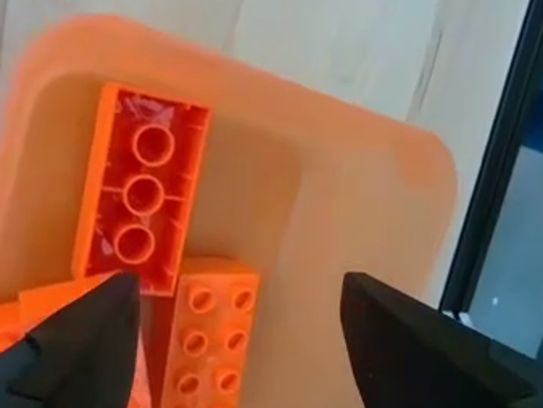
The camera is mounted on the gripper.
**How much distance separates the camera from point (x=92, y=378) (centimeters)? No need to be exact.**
Roughly 7 centimeters

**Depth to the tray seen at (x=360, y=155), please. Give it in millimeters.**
Roughly 235 millimeters

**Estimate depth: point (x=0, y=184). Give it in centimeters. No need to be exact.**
Roughly 17 centimeters

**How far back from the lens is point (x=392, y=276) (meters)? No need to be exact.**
Roughly 0.26 meters

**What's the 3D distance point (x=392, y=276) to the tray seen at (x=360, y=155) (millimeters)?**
Roughly 65 millimeters

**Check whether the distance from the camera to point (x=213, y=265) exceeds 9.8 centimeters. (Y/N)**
Y

